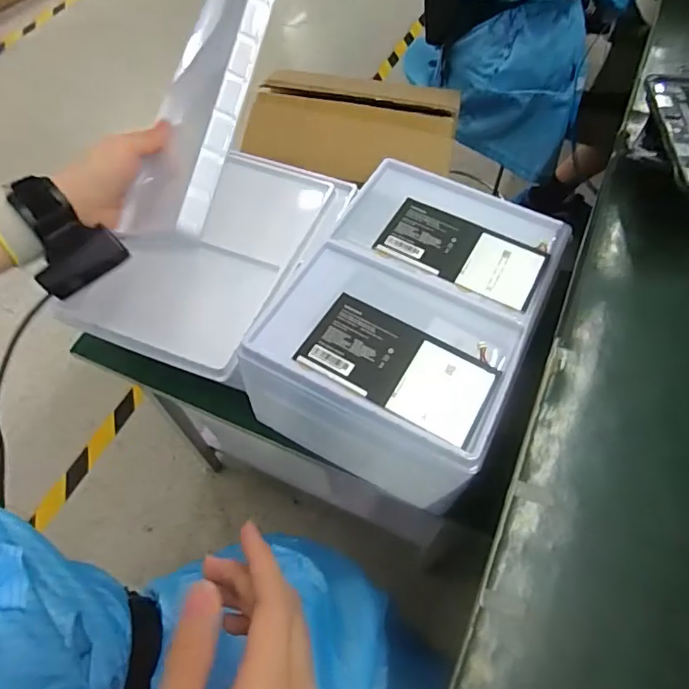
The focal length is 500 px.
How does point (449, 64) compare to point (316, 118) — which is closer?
point (316, 118)

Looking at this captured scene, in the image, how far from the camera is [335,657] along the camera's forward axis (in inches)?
15.08

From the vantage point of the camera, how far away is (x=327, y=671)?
0.372 metres

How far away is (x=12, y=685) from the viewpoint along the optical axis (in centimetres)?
20.5

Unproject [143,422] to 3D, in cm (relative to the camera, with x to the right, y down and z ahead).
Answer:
(-45.9, 17.9, 114.2)

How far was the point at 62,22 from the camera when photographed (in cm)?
217.4

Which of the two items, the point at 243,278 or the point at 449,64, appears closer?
the point at 243,278

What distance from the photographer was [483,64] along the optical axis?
887 millimetres

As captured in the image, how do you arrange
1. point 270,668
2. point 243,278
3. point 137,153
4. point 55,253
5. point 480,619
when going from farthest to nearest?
point 243,278, point 137,153, point 55,253, point 480,619, point 270,668

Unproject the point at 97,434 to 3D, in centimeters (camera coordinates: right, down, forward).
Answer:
(-54.9, 20.0, 110.9)

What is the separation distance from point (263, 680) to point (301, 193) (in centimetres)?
59.0

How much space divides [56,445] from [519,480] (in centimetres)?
112.8

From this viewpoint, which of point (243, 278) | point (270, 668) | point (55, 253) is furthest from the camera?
point (243, 278)

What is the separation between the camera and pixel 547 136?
962mm

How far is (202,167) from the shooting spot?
0.957ft

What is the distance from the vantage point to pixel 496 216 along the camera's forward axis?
0.576 metres

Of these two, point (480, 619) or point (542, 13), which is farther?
point (542, 13)

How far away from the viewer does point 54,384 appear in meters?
1.171

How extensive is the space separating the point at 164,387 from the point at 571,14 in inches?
34.34

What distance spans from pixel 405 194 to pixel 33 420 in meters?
1.033

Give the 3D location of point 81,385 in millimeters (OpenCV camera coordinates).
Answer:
(-616, 97, 1169)

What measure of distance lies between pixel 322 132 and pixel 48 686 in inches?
31.91

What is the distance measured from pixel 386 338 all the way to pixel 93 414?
0.927m
